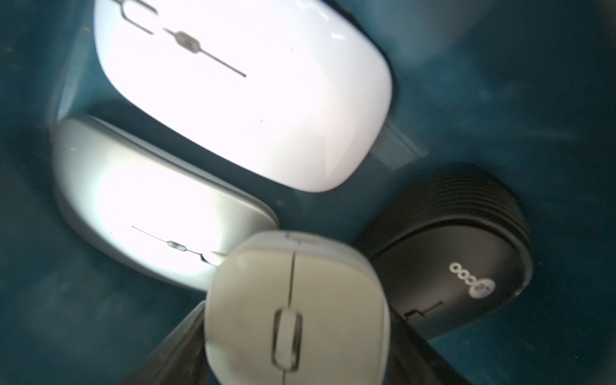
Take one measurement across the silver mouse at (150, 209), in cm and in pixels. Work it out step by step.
True size ≈ 5.6 cm
Endpoints: (123, 264), (177, 157)
Apparent size = √((177 − 123)² + (264 − 157)²) = 120 px
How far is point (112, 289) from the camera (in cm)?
10.5
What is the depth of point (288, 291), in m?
0.064
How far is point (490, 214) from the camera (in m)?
0.079
